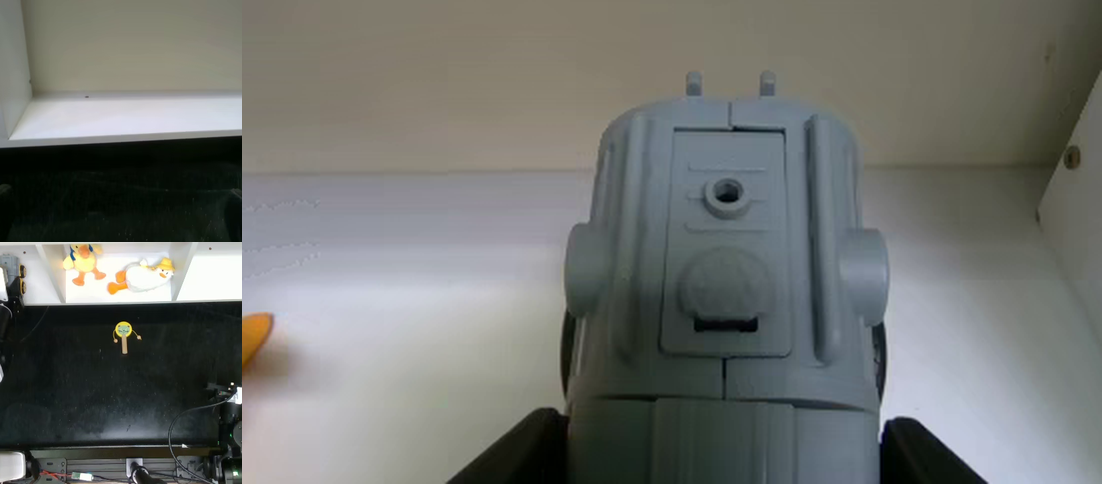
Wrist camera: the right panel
- the spot at 260,233 vs the grey toy vehicle seen at 725,236 farther: The spot at 260,233
- the spot at 505,118 depth: 260 millimetres
- camera range to the spot at 338,411: 202 millimetres
